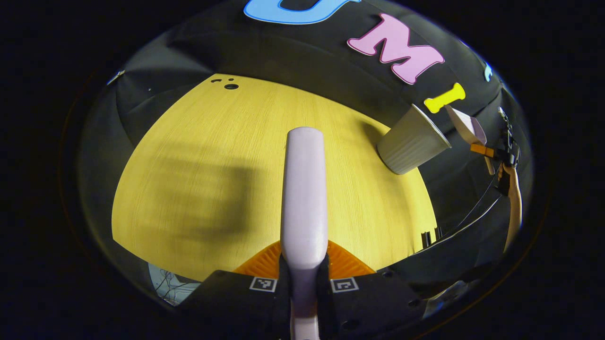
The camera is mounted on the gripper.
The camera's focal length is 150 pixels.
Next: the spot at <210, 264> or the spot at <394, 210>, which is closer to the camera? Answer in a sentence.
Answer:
Weighing the spot at <210, 264> against the spot at <394, 210> for camera distance, the nearer is the spot at <210, 264>.
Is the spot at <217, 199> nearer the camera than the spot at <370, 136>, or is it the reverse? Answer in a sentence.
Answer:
In the comparison between the spot at <217, 199> and the spot at <370, 136>, the closer to the camera is the spot at <217, 199>.
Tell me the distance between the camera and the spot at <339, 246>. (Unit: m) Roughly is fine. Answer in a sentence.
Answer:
The camera is separated from the spot at <339, 246> by 0.12 metres.
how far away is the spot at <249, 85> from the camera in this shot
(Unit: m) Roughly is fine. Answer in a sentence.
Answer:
Looking through the camera, the spot at <249, 85> is about 0.48 metres away.
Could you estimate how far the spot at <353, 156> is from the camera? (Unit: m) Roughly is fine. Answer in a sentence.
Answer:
From the viewpoint of this photo, the spot at <353, 156> is 0.47 metres away.
